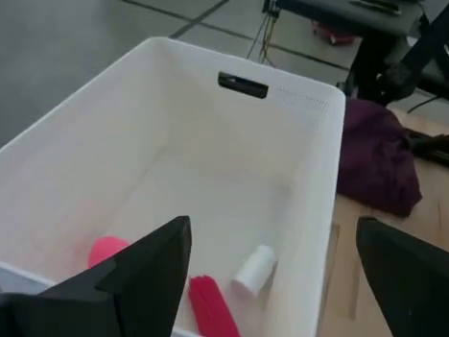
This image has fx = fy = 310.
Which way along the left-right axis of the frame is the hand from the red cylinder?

Right

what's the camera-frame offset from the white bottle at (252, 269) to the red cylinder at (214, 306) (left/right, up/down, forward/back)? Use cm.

5.0 cm to the left / 3.2 cm down / 5.4 cm back

